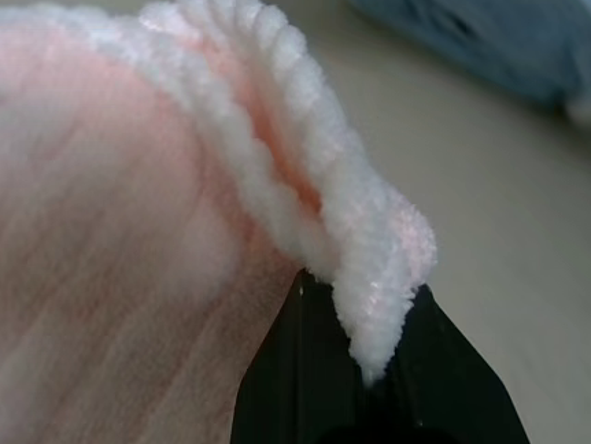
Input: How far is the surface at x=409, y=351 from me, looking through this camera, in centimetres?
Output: 6.5 centimetres
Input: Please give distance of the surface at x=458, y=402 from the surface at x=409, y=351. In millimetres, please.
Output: 8 millimetres
